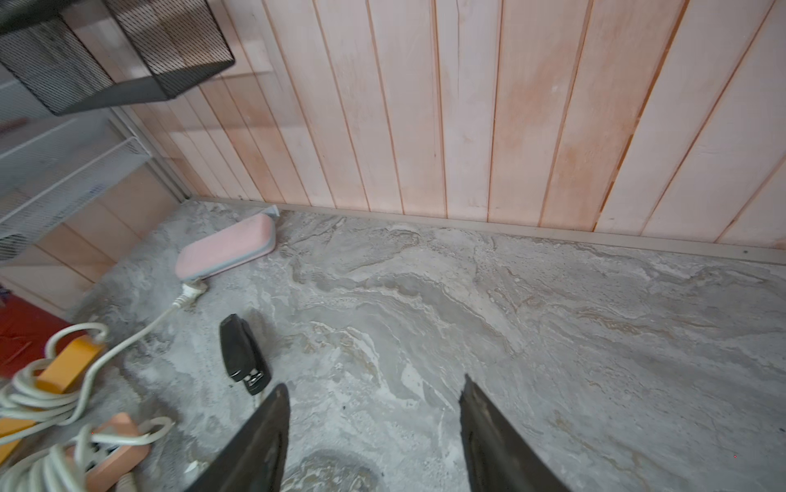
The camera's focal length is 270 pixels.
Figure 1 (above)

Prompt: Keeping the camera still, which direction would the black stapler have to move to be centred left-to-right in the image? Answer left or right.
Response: right

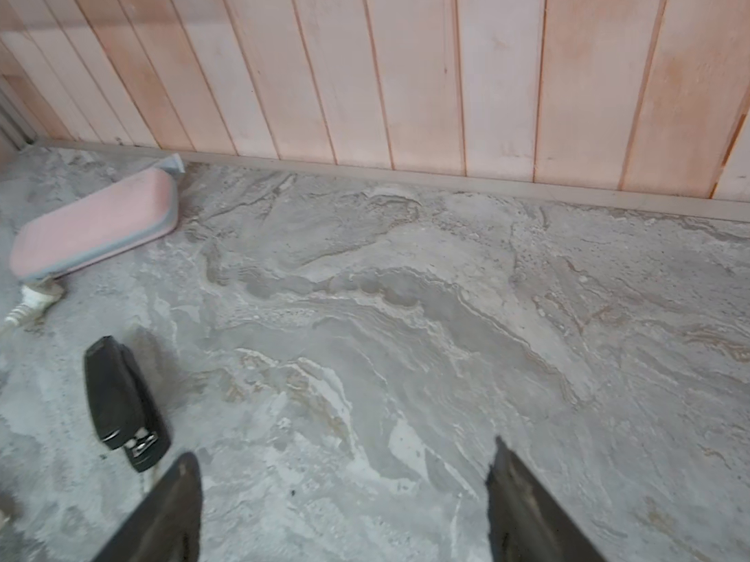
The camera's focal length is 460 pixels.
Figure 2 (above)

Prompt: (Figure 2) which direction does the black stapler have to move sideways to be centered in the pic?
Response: right

